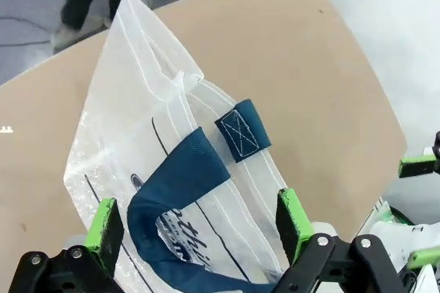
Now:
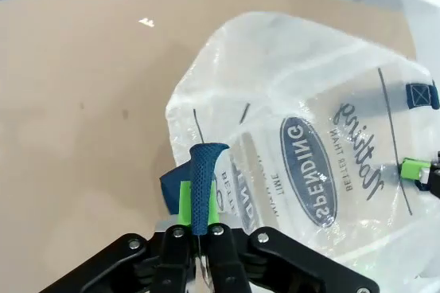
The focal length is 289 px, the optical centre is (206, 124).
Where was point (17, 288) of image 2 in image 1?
out of view
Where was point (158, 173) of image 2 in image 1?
hidden
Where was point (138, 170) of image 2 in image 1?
hidden
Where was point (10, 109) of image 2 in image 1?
out of view
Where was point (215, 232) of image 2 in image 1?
on the gripper
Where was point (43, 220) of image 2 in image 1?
out of view
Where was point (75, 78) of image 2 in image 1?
out of view
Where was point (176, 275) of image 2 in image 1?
on the gripper
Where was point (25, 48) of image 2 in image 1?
out of view
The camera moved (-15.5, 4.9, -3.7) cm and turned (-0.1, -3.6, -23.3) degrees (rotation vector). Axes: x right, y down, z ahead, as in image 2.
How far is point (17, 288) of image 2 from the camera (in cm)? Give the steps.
Match in image 1: out of view, so can't triangulate
Depth ≈ 29.6 cm
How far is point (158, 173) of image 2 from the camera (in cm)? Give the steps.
Match in image 1: hidden, so can't triangulate
Depth ≈ 39.4 cm
